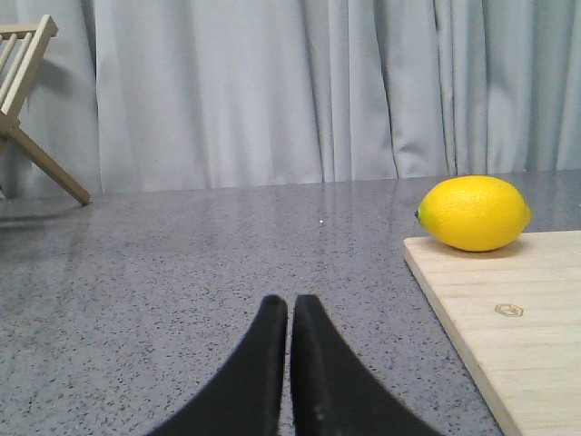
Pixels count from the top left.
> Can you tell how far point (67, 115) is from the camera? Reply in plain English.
Estimated at 28.6 inches.
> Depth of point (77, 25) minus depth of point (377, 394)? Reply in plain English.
Close to 24.5 inches.
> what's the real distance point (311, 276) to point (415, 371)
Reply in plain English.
Somewhere around 5.9 inches.
